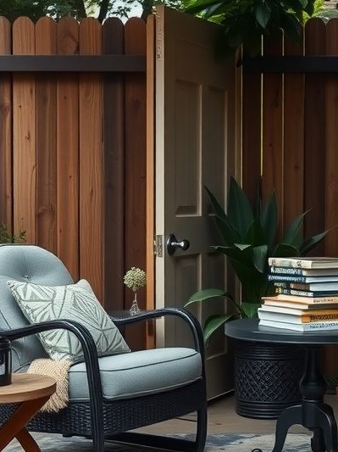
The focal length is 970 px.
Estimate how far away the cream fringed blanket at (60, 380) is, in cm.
343.6
